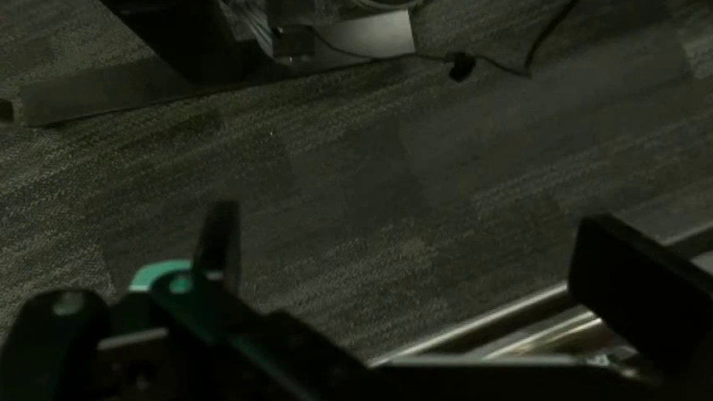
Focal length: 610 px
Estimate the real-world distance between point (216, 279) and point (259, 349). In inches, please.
1.3
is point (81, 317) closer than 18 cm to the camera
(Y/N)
Y
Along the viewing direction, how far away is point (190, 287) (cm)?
11.2
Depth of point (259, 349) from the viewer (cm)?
8.8
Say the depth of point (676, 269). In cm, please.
13.3
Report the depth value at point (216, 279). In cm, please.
11.9
